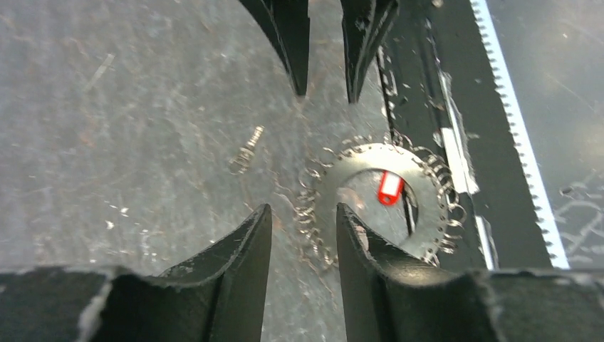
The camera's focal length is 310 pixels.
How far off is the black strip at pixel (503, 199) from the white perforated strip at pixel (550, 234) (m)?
About 0.048 m.

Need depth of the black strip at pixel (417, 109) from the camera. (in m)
About 0.336 m.

